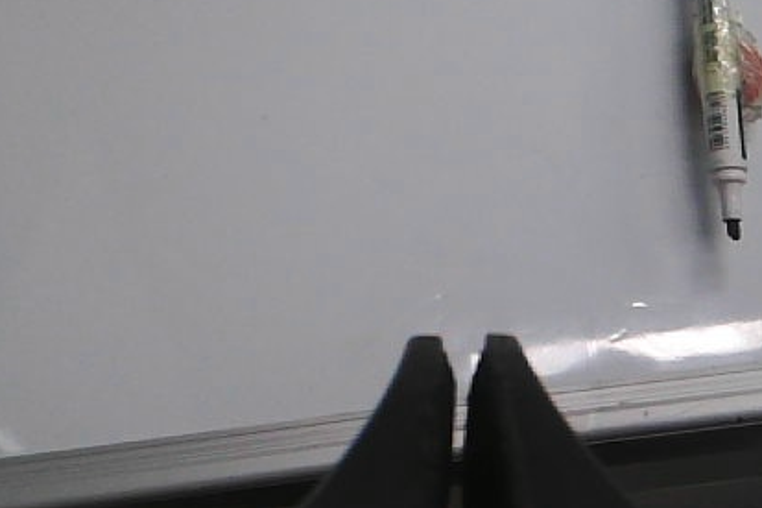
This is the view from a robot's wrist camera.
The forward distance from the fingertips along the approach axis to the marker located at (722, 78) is 24 cm.
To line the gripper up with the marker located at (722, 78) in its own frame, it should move 10 cm right and 3 cm down.
